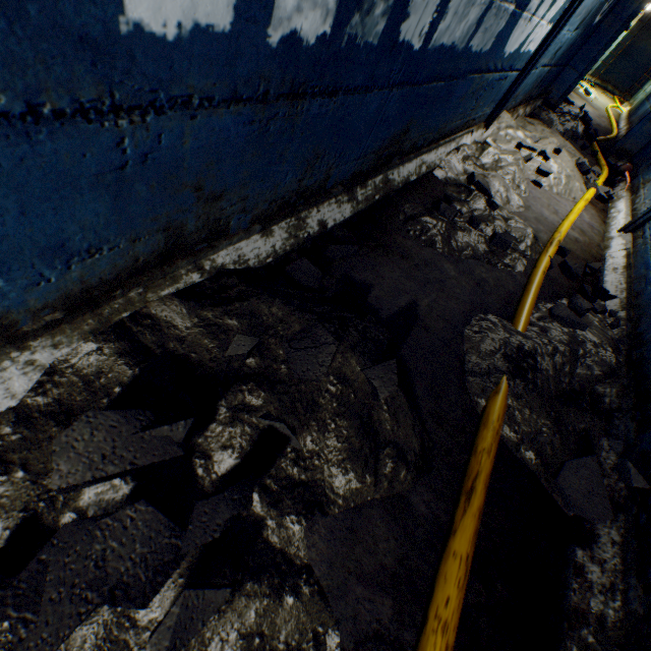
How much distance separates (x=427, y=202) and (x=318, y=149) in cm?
125

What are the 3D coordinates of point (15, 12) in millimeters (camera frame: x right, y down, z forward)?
(-391, -394, 410)

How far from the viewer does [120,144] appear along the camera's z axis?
628 millimetres

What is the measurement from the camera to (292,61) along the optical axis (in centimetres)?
81

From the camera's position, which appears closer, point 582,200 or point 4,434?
point 4,434

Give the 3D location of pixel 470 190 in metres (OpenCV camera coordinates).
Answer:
(1.04, -0.96, 2.33)

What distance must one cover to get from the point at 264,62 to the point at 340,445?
1025 mm

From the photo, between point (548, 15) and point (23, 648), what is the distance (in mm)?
3852

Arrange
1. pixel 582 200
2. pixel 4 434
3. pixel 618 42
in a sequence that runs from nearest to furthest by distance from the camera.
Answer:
1. pixel 4 434
2. pixel 582 200
3. pixel 618 42

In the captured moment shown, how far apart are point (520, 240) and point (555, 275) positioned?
361 mm

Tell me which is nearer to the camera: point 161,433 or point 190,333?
point 161,433

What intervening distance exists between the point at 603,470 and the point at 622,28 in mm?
6527

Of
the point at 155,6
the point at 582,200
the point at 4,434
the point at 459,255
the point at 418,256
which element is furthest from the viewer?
the point at 582,200

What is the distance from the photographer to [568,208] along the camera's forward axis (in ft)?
10.6

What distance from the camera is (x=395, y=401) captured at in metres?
1.13

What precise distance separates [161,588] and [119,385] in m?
0.48

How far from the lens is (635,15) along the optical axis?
4457mm

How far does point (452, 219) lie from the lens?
2051mm

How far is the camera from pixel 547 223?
9.23 feet

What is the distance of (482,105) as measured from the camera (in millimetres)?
2652

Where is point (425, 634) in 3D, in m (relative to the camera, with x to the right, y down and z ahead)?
(0.25, 0.78, 0.83)

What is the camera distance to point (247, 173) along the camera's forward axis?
0.98 m

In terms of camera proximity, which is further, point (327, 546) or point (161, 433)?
point (327, 546)
